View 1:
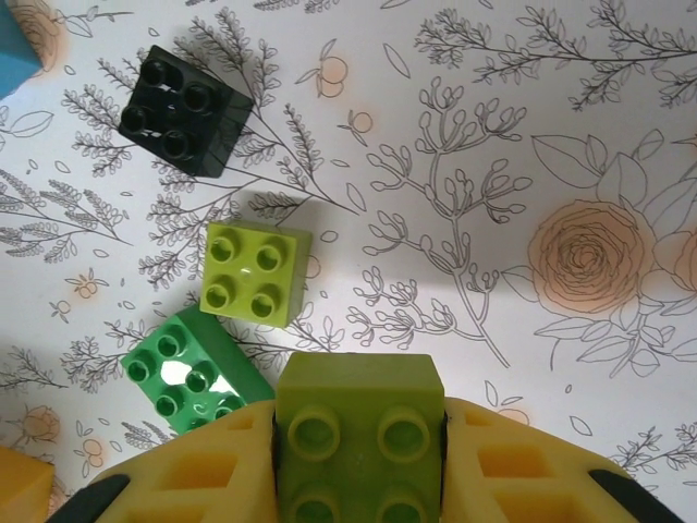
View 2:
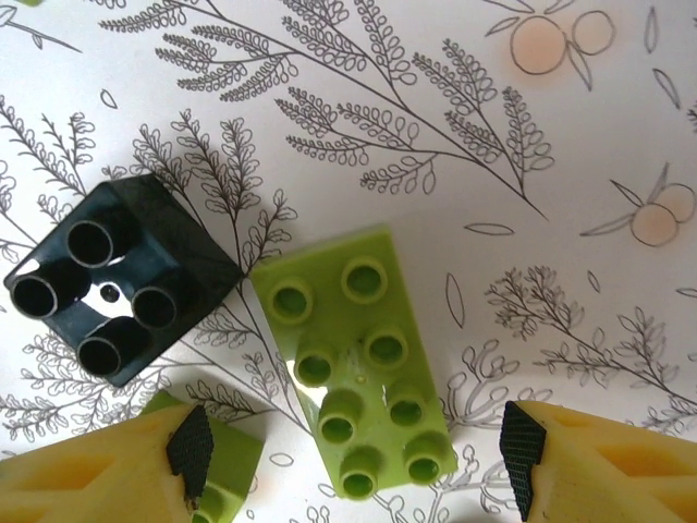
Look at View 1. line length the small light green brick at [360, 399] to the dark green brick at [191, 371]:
0.090 m
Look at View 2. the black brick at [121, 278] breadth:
0.036 m
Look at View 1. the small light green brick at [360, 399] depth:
0.079 m
